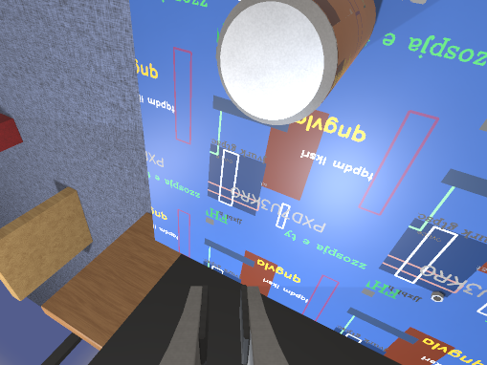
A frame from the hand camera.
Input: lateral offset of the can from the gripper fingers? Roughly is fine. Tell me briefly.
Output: 0.03 m to the right, approximately.
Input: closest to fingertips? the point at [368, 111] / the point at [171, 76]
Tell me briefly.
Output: Closest is the point at [368, 111].
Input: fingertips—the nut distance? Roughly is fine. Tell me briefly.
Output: It's 0.31 m.
